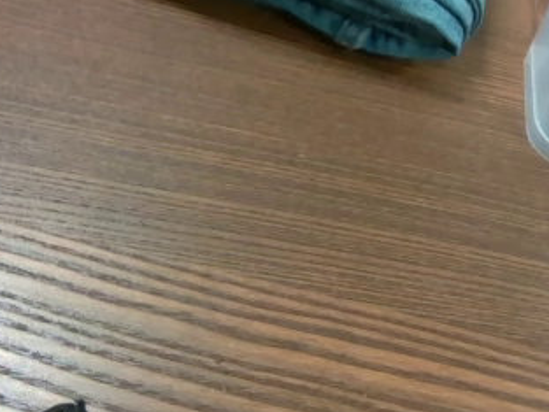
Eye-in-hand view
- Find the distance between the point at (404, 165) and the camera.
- 23.8 centimeters
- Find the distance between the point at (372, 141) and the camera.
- 24.4 centimeters
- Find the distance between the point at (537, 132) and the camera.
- 24.5 centimeters
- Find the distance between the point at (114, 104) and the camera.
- 24.2 centimeters
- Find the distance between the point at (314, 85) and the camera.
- 25.7 centimeters
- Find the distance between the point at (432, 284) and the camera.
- 20.8 centimeters
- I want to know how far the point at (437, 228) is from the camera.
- 22.2 centimeters
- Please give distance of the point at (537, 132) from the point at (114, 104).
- 18.1 centimeters
